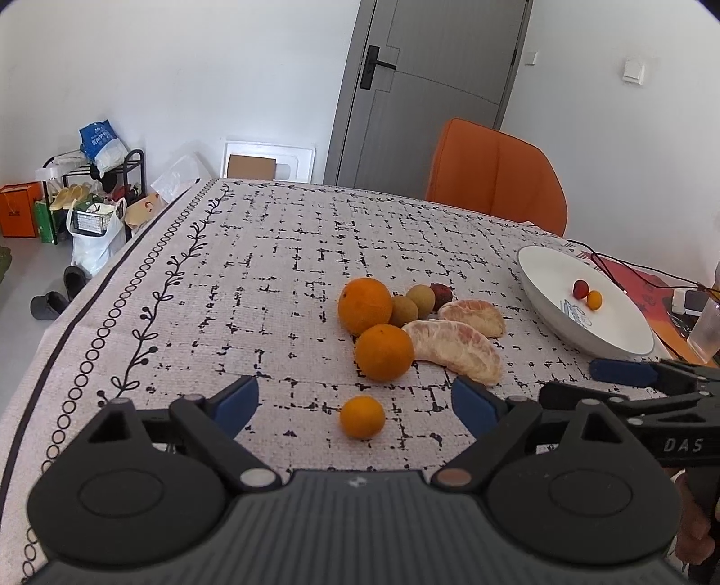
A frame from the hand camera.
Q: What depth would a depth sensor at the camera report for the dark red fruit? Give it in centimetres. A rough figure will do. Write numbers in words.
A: twenty-nine centimetres
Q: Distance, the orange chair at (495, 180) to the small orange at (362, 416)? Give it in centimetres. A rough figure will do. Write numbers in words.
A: eighty-five centimetres
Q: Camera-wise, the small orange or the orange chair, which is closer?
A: the small orange
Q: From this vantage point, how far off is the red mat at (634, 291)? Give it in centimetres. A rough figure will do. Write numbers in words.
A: fifty-one centimetres
